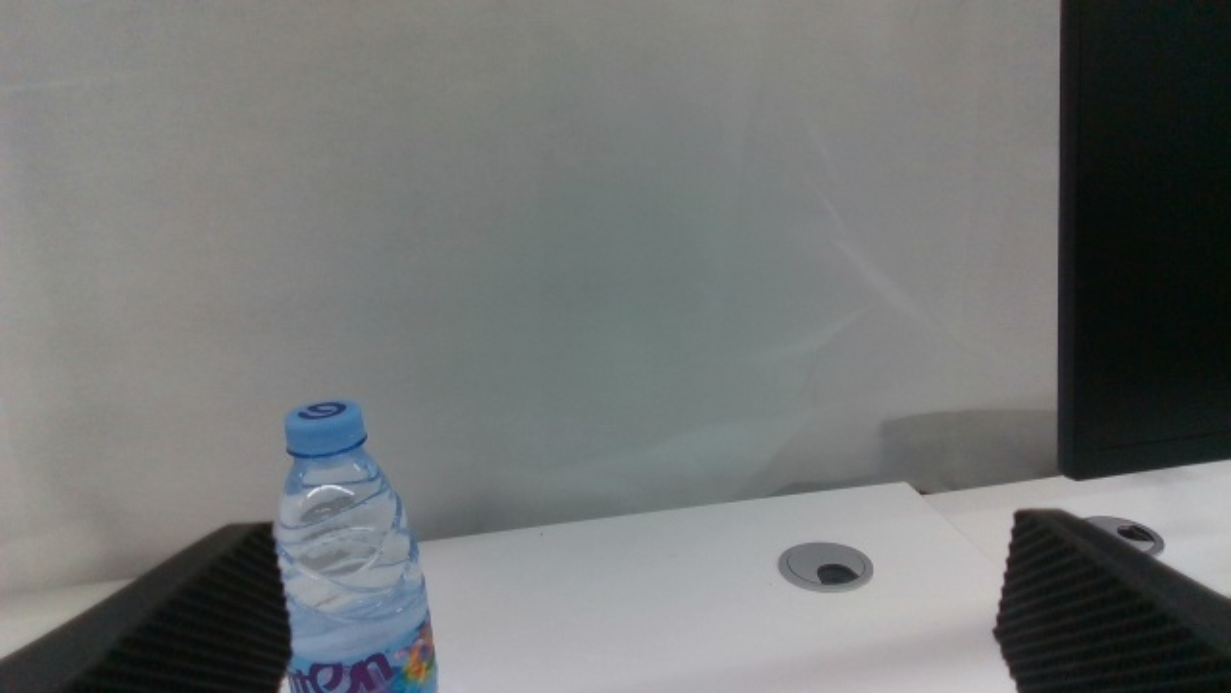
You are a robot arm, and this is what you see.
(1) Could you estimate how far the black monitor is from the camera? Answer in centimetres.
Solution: approx. 39.9 cm
